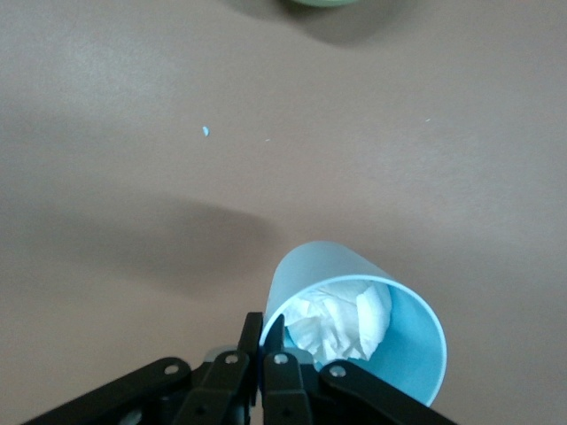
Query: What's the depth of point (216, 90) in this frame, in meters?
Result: 0.267
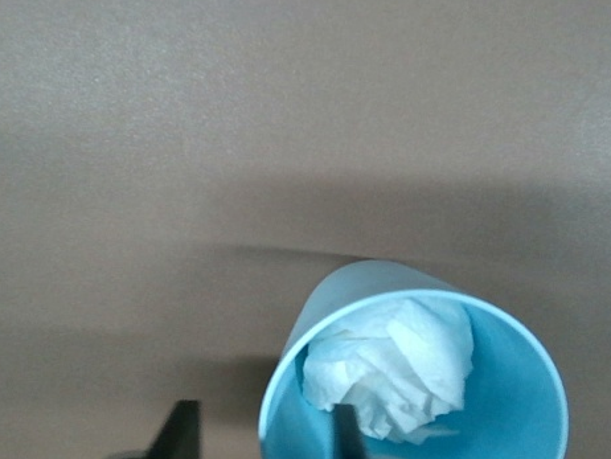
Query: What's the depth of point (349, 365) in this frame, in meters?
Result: 0.175
